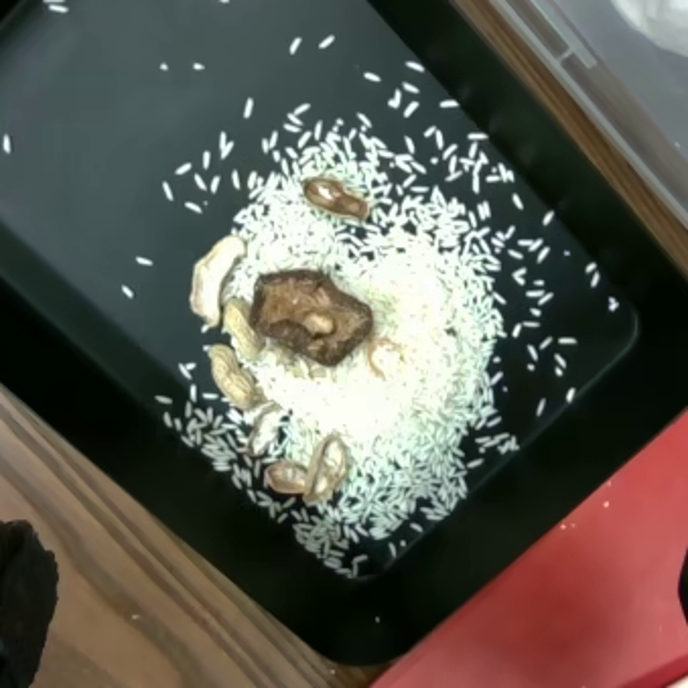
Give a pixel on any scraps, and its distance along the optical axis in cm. (309, 313), 23.3 cm
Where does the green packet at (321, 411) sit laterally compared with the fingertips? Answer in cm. Not in frame
